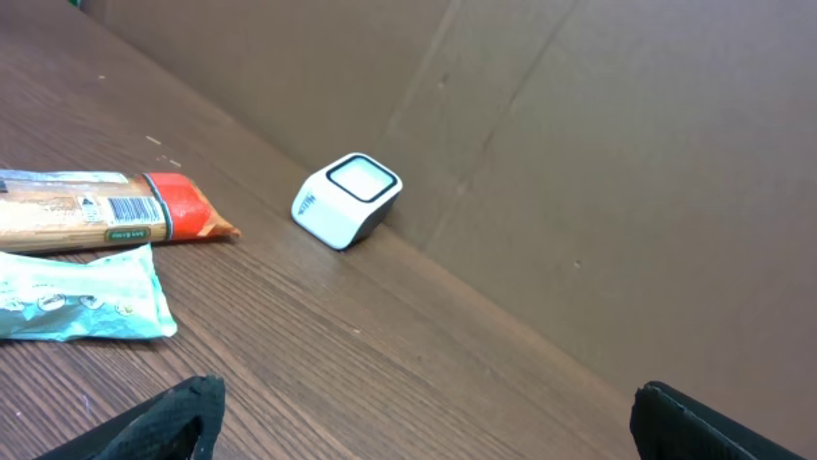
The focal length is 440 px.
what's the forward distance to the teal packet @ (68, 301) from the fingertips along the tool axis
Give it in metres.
Still 0.147 metres.
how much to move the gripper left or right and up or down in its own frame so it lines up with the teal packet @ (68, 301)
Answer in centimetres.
To line the gripper up with the teal packet @ (68, 301) in its own frame, it should move 21.6 centimetres to the left and 6.9 centimetres down.
